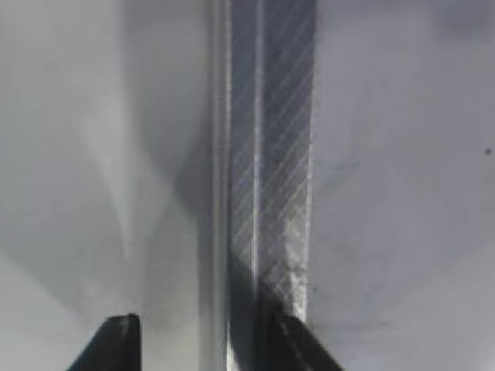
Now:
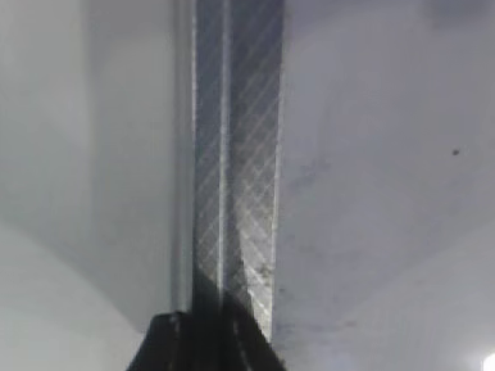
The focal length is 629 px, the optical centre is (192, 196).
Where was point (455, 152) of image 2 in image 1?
[487, 152]
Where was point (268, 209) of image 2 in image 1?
[301, 209]
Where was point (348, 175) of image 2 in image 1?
[380, 174]
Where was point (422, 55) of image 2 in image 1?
[454, 56]
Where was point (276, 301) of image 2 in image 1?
[309, 300]
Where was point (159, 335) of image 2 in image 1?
on the gripper
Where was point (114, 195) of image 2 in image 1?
[150, 192]
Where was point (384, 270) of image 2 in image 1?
[415, 270]
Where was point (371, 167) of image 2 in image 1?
[403, 167]
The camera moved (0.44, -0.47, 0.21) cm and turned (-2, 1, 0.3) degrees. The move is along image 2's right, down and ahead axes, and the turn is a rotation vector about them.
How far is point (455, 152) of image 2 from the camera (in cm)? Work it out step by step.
Match in image 1: (487, 152)
Lens distortion: small
Corrected for the turn = (487, 152) rotated by (2, -1, -0.3) degrees = (474, 129)
Parallax in y = 129 - 152 = -23 px
Pixels from centre = 129 - 196 = -67 px
Depth = (focal length × move down - pixels from centre × move ahead) / parallax = (629 × (-0.47) - (-67) × 0.21) / (-23) = (-295.63 - (-14.07)) / (-23) = -281.56 / (-23) = 12.2 cm
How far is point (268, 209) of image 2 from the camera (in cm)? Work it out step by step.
Match in image 1: (301, 209)
Lens distortion: small
Corrected for the turn = (301, 209) rotated by (2, -1, -0.3) degrees = (290, 186)
Parallax in y = 186 - 209 = -23 px
Pixels from centre = 186 - 196 = -10 px
Depth = (focal length × move down - pixels from centre × move ahead) / parallax = (629 × (-0.47) - (-10) × 0.21) / (-23) = (-295.63 - (-2.1)) / (-23) = -293.53 / (-23) = 12.8 cm
